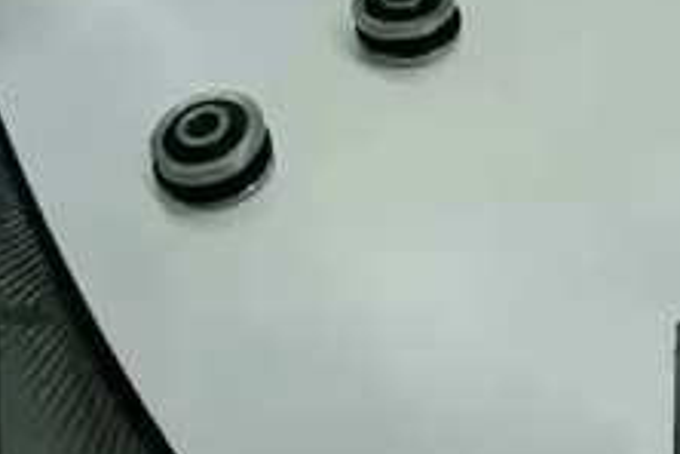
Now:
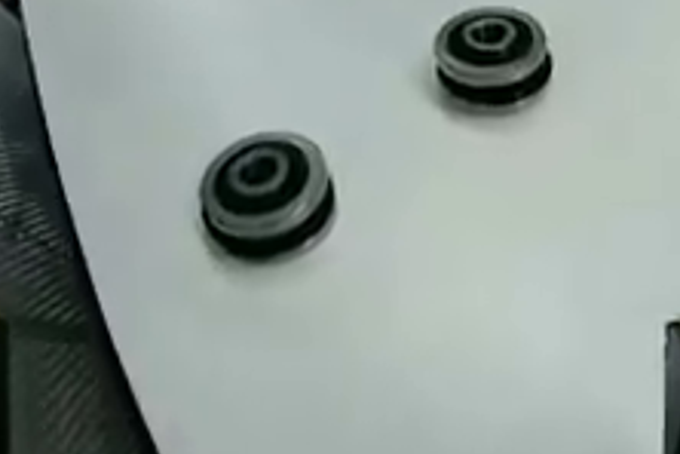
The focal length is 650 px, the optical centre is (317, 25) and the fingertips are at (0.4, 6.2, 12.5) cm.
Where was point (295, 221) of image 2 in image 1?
[237, 168]
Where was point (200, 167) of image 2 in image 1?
[150, 125]
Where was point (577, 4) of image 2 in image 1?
out of view
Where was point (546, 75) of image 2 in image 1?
[455, 27]
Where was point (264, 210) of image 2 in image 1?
[209, 159]
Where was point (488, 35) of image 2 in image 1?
out of view
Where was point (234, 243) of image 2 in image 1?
[182, 191]
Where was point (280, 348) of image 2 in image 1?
[233, 281]
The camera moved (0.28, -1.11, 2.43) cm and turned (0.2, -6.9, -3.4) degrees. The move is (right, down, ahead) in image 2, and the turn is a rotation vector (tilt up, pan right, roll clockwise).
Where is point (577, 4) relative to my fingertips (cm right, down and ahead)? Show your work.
Match in image 1: out of view, so can't triangulate
Estimated depth ≈ 26.3 cm
Right of the camera ≈ 11.1 cm
Down from the camera ≈ -0.9 cm
Offset = (right, down, depth) - fingertips = (11.1, -0.9, 26.3) - (0.4, 6.2, 12.5) = (10.7, -7.1, 13.8) cm
If I closed now, would that point be between the fingertips? no
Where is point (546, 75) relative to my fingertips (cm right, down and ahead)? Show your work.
Match in image 1: (455, 27)
Lens distortion: small
With the camera's turn undone = (455, 27) rotated by (-0.2, 6.9, 3.4) degrees = (539, 40)
Disparity in y = 40 - 75 = -35 px
Pixels from centre = 40 - 25 = 15 px
Depth = (focal length · move down - pixels from centre · move ahead) / disparity = (650 · (-1.11) - 15 · 2.43) / (-35) = (-721.5 - 36.45) / (-35) = -757.95 / (-35) = 21.7 cm
Right of the camera ≈ 8.0 cm
Down from the camera ≈ 1.7 cm
Offset = (right, down, depth) - fingertips = (8.0, 1.7, 21.7) - (0.4, 6.2, 12.5) = (7.6, -4.5, 9.2) cm
If I closed now, would that point be between the fingertips? no
